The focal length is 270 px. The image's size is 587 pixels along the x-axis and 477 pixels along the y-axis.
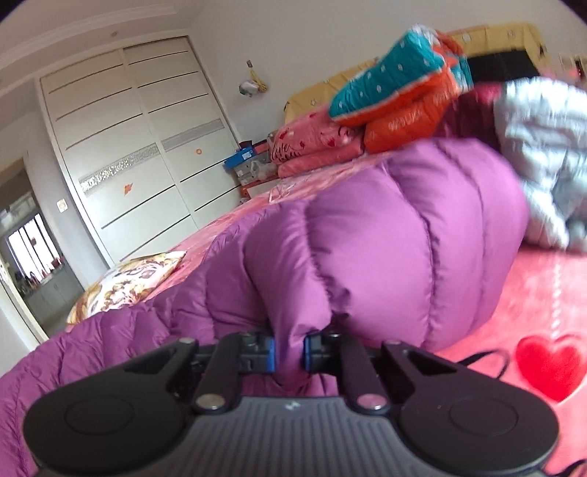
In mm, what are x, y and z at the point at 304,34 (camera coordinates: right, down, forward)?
(97, -1561, 1455)

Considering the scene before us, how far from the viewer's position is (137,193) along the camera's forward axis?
1.886 metres

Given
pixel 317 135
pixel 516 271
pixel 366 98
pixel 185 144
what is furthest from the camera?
pixel 185 144

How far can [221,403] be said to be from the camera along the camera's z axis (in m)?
0.059

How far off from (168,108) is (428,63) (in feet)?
6.933

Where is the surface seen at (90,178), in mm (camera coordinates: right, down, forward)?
(-1521, -599, 1606)

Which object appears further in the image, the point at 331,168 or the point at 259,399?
the point at 331,168

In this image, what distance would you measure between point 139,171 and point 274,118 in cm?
118.4

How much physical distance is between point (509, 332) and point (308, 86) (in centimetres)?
200.7

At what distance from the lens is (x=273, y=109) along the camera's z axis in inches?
79.79

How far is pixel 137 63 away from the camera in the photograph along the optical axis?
1703mm

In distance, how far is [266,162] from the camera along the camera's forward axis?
2.136 meters

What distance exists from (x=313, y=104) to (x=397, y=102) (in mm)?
957

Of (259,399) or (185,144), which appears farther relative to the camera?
(185,144)

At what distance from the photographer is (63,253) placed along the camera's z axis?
1.780 meters

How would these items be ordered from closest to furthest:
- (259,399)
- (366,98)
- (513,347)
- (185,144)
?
1. (259,399)
2. (513,347)
3. (366,98)
4. (185,144)

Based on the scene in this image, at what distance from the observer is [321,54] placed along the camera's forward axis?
1.495 meters

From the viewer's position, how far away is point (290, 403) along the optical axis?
0.061 metres

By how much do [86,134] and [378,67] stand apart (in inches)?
80.96

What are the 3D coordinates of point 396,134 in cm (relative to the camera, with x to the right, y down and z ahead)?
(45.1, -52.9, 103.3)

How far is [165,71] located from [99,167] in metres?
1.100

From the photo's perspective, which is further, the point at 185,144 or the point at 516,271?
the point at 185,144

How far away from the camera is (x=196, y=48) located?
2020 mm
